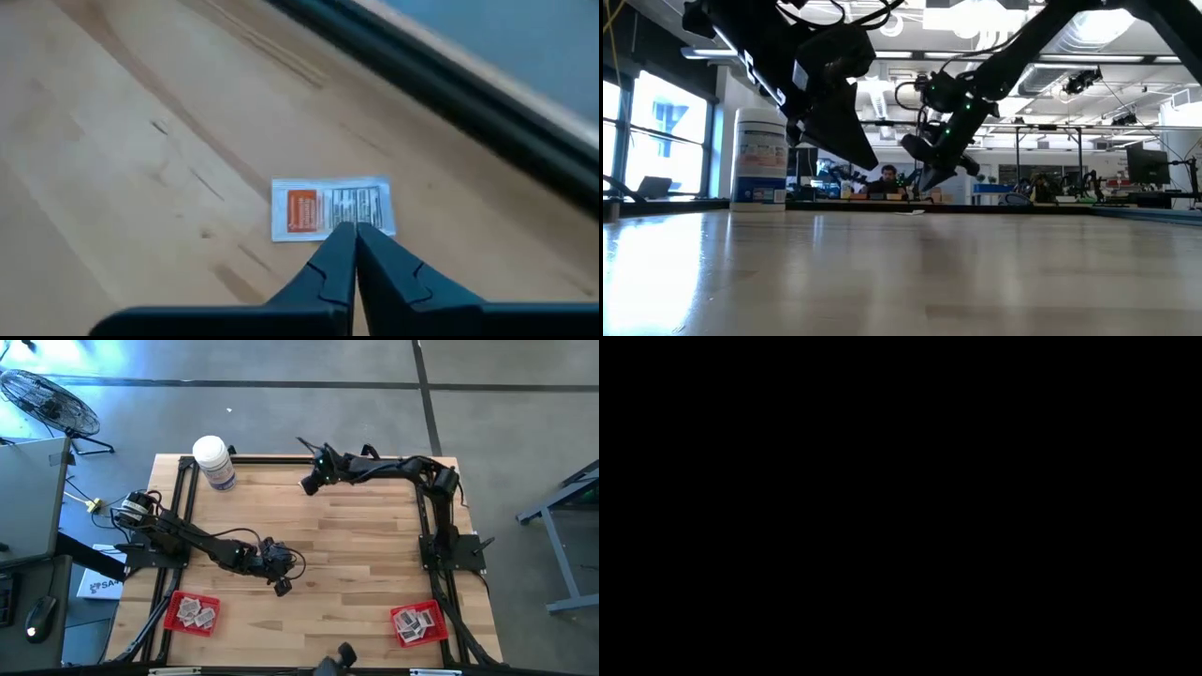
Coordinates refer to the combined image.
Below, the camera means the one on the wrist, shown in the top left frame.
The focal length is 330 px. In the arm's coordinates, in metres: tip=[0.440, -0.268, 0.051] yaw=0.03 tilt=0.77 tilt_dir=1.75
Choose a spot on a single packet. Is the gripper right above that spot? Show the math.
Single packet: at (331, 209)
Where the gripper would land: (363, 260)
Offset right in the image: about -0.015 m
Offset up in the image: about 0.024 m
Image right, in the arm's axes = (cos(yaw), sin(yaw)) = (cos(0.03), sin(0.03)) = (1.000, 0.030)
Image up, in the arm's axes = (-sin(yaw), cos(yaw)) = (-0.030, 1.000)
Move = offset right * image right + offset up * image up = -0.015 * (1.000, 0.030) + 0.024 * (-0.030, 1.000) = (-0.016, 0.024) m
Goal = tip + move = (0.440, -0.268) + (-0.016, 0.024) = (0.424, -0.244) m
Length of the move = sqrt((-0.016)^2 + 0.024^2) = 0.029 m
Lined up (within 0.02 m)? 0.029 >= 0.02, so no
